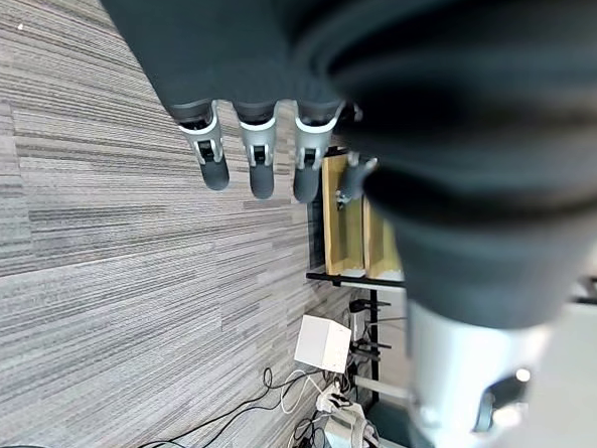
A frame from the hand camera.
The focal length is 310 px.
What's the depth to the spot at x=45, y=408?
about 0.537 metres
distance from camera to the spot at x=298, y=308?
about 1.244 metres
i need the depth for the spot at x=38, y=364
about 0.531 metres
